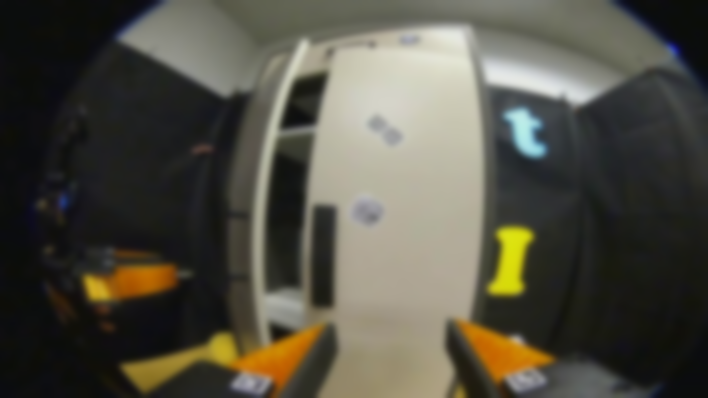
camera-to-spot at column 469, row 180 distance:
312 millimetres
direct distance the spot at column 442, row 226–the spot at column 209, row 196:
901 millimetres
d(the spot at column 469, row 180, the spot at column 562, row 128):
1023 millimetres
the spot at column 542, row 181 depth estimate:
798 millimetres
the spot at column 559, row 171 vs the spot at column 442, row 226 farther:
The spot at column 559, row 171
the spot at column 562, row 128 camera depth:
780 millimetres
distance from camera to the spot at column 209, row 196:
851 millimetres
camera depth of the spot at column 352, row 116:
359 millimetres
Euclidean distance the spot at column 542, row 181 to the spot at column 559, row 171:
120 millimetres
